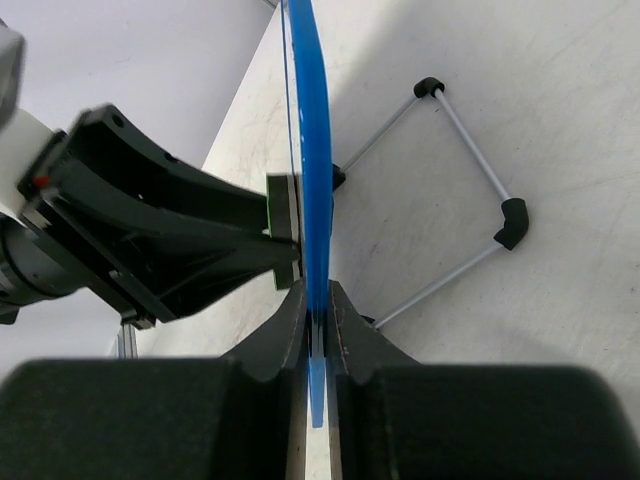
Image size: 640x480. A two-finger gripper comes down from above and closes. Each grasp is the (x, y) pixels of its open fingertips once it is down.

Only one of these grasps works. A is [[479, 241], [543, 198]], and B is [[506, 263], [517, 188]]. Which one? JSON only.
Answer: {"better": "A", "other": "slips"}

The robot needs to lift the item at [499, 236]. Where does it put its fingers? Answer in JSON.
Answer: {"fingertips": [[478, 246], [549, 199]]}

